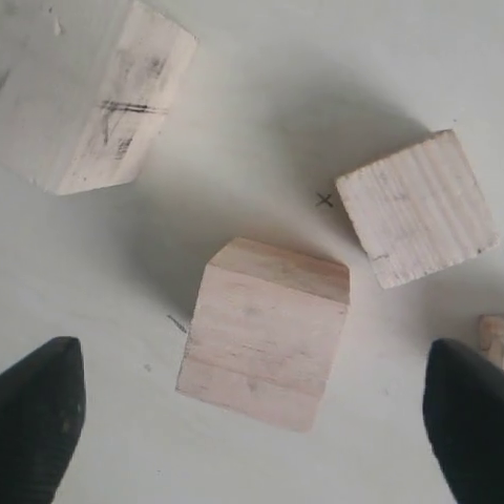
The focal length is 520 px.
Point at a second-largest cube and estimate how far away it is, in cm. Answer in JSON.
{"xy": [267, 331], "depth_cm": 21.0}
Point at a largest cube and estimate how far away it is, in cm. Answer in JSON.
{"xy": [76, 93], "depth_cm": 19.3}
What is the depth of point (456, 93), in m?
0.240
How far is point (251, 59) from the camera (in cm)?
25.5
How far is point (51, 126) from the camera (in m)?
0.197
